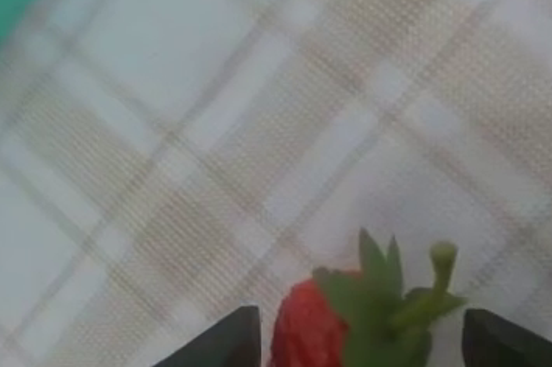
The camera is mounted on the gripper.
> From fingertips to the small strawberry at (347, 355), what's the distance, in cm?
0.9 centimeters
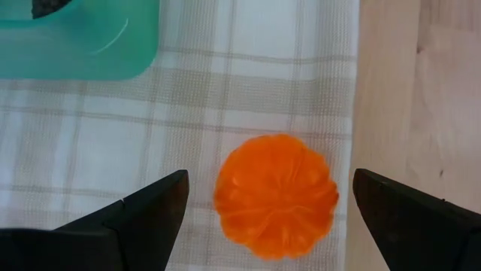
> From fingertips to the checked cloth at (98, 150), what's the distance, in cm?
8.6 centimeters
